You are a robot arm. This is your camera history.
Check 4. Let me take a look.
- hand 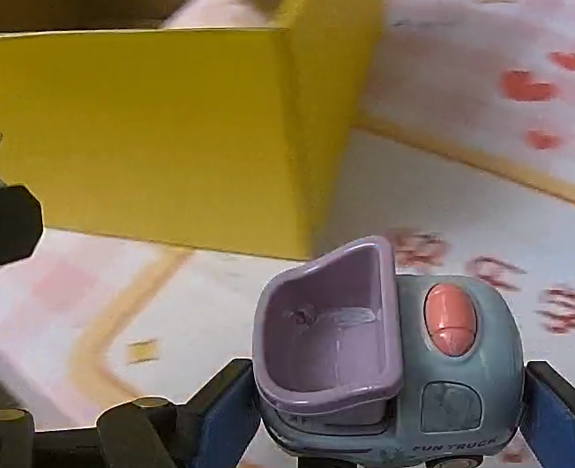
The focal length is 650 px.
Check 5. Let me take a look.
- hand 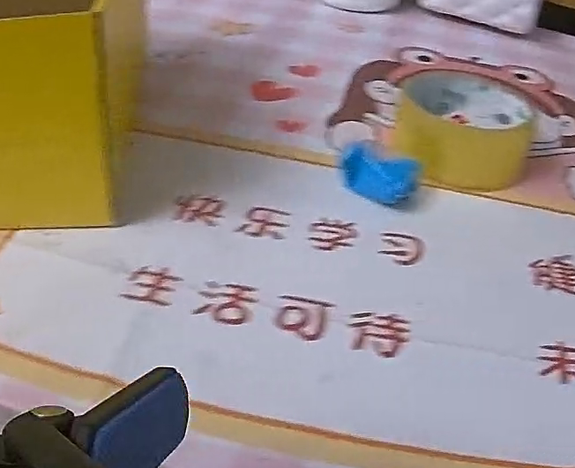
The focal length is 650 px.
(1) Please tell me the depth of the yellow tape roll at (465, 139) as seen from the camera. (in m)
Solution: 0.380
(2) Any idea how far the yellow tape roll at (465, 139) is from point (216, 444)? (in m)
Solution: 0.233
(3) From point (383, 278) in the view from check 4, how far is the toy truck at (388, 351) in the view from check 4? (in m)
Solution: 0.015
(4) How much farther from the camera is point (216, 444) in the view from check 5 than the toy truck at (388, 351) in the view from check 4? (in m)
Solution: 0.137
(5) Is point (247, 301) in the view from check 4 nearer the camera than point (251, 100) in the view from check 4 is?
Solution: No.
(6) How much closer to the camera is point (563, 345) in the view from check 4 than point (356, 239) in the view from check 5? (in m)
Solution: 0.100
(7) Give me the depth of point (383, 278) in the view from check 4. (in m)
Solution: 0.122
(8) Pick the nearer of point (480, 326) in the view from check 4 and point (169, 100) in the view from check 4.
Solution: point (480, 326) in the view from check 4
